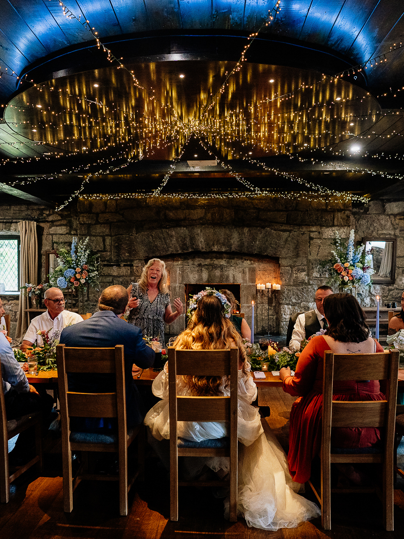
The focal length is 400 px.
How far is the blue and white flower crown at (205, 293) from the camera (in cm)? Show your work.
Opposite edges: (187, 307), (230, 306)
Actual size ≈ 32.3 cm
Size in the image = √((230 - 187)² + (307 - 306)²) = 43 px
Distance from the camera = focal length × actual size / size in the image = 400 × 32.3 / 43 = 300.5 cm
